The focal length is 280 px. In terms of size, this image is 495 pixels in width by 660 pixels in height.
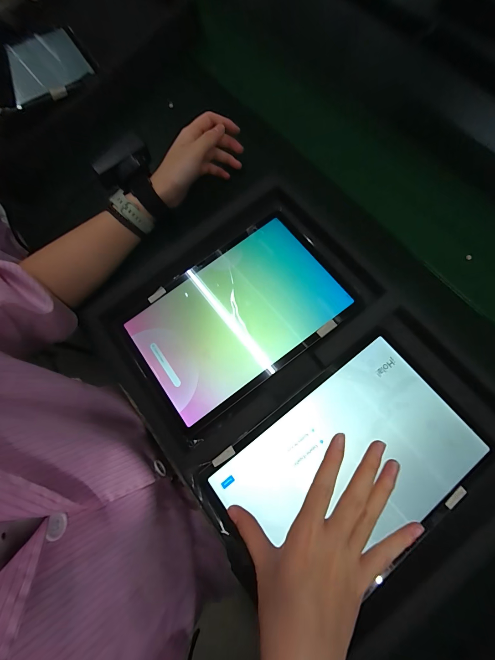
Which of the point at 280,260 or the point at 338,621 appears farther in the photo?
the point at 280,260

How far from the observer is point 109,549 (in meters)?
0.222

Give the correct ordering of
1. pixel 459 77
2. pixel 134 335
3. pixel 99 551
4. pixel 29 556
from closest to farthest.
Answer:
1. pixel 29 556
2. pixel 99 551
3. pixel 134 335
4. pixel 459 77

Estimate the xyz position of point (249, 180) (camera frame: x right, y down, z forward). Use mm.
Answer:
(2, -203, 374)

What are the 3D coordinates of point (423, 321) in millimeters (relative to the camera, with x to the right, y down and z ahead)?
(187, -9, 293)

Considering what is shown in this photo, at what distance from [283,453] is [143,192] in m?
0.343

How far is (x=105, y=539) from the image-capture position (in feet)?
0.749

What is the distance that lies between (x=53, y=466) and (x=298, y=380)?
232 millimetres

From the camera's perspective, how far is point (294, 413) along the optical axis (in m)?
0.285

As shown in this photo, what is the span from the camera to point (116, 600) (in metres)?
0.200

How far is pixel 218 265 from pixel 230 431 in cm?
19.6

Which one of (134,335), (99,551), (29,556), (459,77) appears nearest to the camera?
(29,556)

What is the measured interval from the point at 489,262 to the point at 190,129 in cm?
39.9

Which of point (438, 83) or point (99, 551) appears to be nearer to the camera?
point (99, 551)

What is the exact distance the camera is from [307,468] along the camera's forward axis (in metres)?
0.268

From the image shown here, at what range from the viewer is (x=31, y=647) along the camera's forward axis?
0.167m

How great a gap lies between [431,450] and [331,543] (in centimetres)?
14.4

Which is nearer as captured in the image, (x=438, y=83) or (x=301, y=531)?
(x=301, y=531)

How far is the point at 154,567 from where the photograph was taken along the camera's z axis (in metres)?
0.246

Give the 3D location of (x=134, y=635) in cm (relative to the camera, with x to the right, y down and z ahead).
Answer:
(-8.3, 22.4, 20.3)

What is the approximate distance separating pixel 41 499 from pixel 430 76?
71.2 cm

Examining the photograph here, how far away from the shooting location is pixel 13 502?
183mm

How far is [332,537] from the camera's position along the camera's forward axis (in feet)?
0.670
